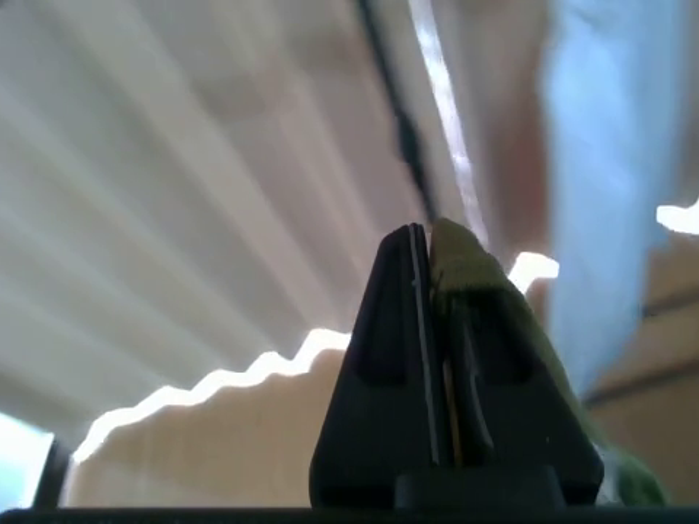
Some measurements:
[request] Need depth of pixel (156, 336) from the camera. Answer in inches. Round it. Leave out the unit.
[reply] 45
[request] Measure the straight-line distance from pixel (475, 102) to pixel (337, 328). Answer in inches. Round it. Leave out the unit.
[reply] 26
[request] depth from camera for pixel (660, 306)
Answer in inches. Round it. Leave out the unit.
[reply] 41
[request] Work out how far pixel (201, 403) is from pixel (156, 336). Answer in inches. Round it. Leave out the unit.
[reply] 12
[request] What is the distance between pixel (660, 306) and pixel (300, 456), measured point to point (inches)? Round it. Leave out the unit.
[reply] 37
